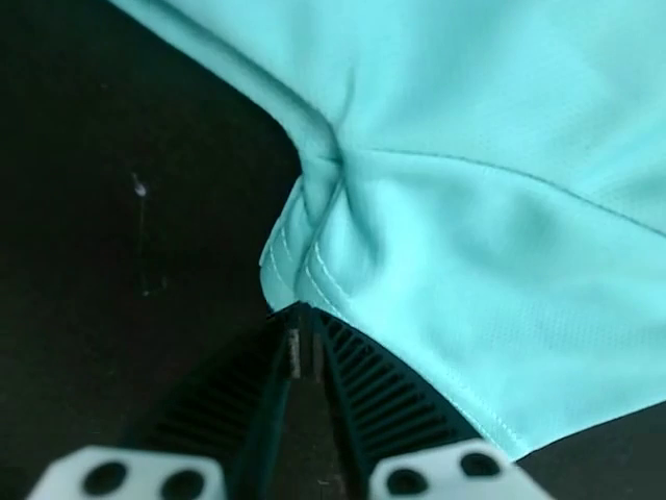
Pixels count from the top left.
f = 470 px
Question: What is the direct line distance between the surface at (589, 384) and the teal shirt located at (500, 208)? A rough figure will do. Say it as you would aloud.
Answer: Seventy-seven millimetres.

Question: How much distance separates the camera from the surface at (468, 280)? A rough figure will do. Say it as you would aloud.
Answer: One hundred thirty-five millimetres.

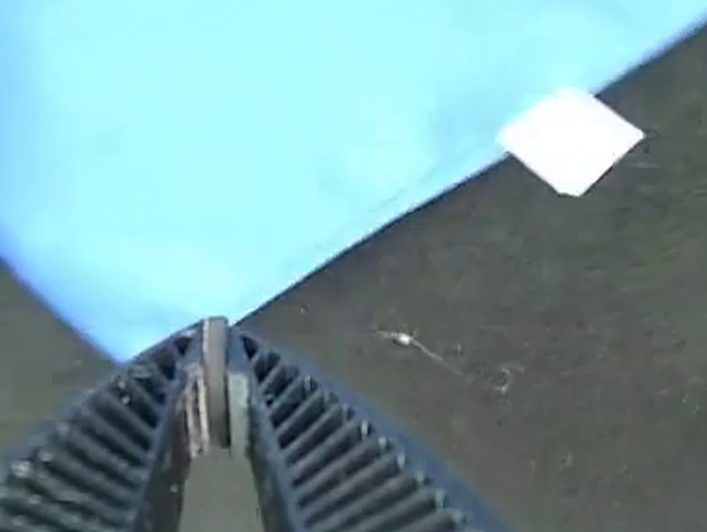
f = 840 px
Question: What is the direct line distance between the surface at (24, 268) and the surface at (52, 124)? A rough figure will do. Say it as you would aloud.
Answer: Thirty-six millimetres.

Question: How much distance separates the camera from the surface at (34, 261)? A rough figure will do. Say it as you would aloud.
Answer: One hundred eighty-three millimetres.

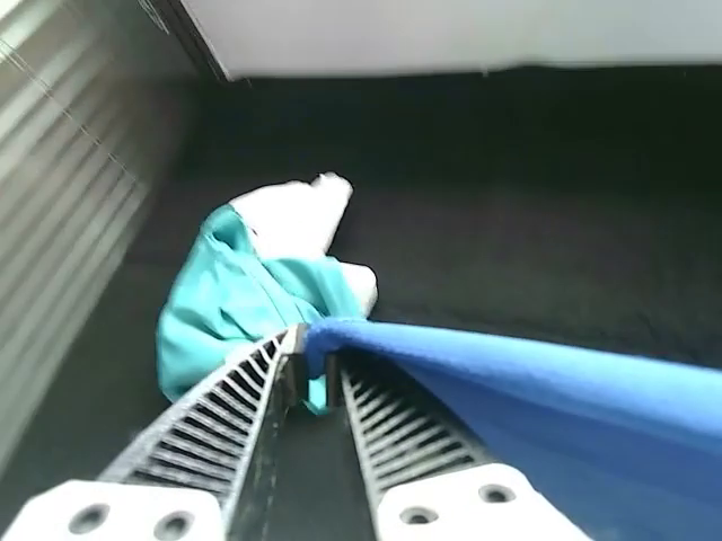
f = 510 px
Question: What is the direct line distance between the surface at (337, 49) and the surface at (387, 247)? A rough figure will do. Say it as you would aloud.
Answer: Three hundred twenty-six millimetres.

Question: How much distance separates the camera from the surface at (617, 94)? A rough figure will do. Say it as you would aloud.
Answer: Five hundred eighty-one millimetres.

